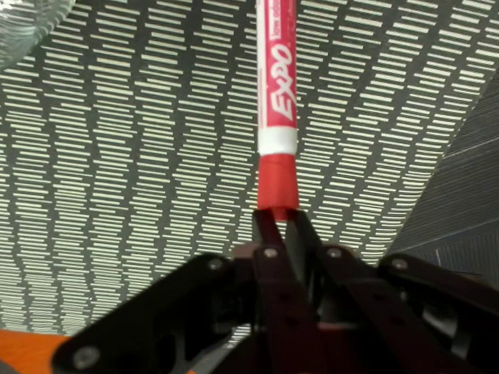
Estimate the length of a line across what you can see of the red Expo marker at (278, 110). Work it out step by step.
Actual span ≈ 1.7 cm
Opposite edges: (258, 110), (296, 110)
Span in the image = 296 − 258 = 38 px
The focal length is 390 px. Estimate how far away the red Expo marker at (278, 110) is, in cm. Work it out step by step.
Depth = focal length × actual span / span in the image = 390 × 1.7 / 38 = 17.4 cm
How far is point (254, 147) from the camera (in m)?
0.34
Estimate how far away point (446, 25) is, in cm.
28.0
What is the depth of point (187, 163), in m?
0.34
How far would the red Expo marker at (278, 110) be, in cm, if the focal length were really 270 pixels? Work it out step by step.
Depth = focal length × actual span / span in the image = 270 × 1.7 / 38 = 12.1 cm
